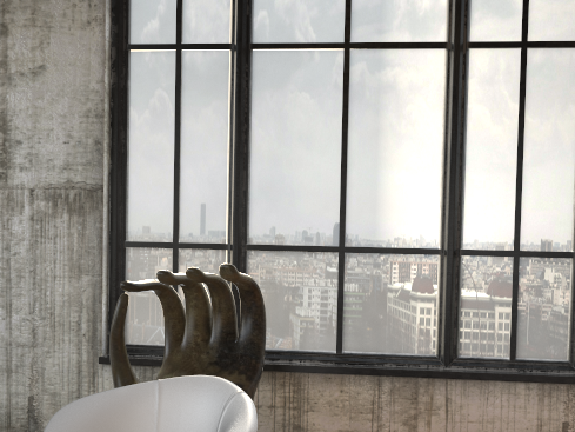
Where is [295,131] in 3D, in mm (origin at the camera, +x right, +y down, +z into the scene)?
(44, -433, 5467)

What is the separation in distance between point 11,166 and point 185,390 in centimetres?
199

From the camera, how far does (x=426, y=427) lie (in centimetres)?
517

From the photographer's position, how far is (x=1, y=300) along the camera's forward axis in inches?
221

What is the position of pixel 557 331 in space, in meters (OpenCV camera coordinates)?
(1.36, 0.58, 5.18)

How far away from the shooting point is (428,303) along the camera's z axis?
5303mm

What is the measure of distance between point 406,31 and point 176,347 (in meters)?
1.97

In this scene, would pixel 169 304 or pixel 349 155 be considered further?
pixel 349 155

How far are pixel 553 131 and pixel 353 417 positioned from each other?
1.75 metres

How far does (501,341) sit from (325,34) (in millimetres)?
1809

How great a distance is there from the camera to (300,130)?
17.9ft

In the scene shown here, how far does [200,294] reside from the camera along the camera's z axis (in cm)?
496

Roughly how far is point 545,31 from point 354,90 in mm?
987

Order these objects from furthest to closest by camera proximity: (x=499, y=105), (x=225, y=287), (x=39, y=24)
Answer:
1. (x=39, y=24)
2. (x=499, y=105)
3. (x=225, y=287)

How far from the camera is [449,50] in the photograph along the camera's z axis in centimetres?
532

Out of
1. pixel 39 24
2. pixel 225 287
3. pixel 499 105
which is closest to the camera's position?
pixel 225 287

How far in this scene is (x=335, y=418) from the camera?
526 centimetres

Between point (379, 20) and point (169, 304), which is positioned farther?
point (379, 20)

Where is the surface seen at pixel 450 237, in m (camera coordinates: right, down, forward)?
(0.83, 0.11, 5.26)

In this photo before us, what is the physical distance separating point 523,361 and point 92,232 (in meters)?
2.34

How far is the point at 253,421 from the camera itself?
12.3 feet

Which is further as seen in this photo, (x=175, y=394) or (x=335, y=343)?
(x=335, y=343)

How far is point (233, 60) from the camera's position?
553cm
